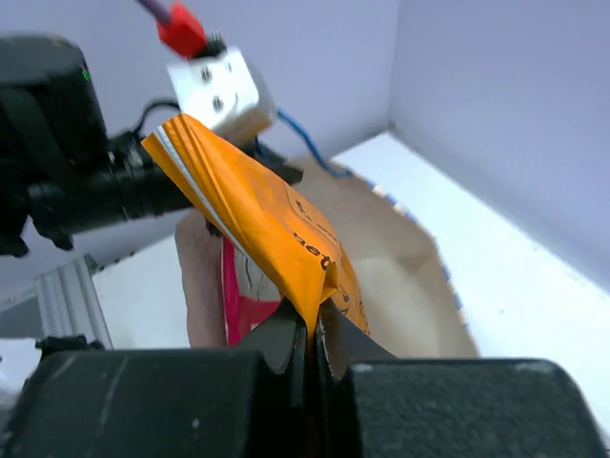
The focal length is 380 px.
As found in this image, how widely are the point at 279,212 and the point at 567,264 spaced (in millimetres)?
686

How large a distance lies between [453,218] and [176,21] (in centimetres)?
62.8

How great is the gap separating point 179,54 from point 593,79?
558mm

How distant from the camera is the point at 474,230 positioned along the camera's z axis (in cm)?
69.1

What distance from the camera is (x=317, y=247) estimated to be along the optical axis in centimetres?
11.1

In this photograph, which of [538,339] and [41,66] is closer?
[41,66]

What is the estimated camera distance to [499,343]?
1.804 ft

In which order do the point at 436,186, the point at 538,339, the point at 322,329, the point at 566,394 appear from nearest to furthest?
1. the point at 566,394
2. the point at 322,329
3. the point at 538,339
4. the point at 436,186

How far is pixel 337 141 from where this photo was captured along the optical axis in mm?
889

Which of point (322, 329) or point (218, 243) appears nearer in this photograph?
point (322, 329)

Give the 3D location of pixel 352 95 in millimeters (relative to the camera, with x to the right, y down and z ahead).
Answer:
(87, -305, 821)

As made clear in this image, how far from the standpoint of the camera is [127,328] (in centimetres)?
61.4

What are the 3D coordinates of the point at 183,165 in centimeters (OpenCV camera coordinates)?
(-3.3, -1.8, 9.5)

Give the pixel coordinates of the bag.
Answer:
(410,277)

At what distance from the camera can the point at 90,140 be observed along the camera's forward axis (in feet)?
0.703

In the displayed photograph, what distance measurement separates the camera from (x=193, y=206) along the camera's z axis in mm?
284

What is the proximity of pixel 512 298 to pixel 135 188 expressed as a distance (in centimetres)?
57.4

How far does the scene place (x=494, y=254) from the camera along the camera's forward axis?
2.140 feet
